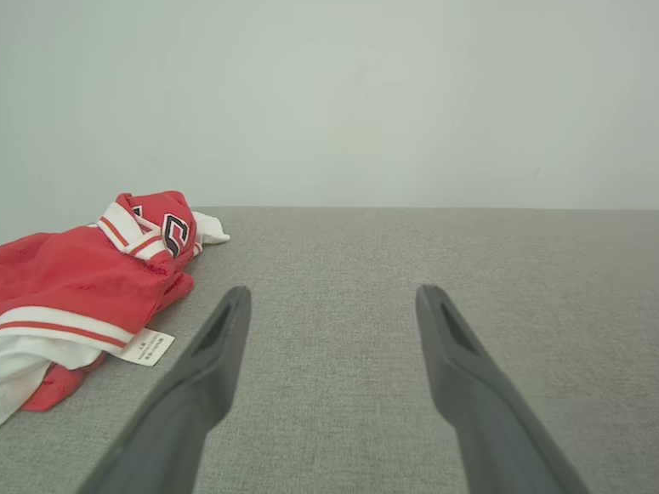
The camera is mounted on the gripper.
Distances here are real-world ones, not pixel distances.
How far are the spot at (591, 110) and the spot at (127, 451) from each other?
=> About 0.691 m
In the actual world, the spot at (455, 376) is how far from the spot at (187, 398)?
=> About 0.052 m
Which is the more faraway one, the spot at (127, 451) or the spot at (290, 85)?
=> The spot at (290, 85)
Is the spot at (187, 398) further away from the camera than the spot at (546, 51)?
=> No
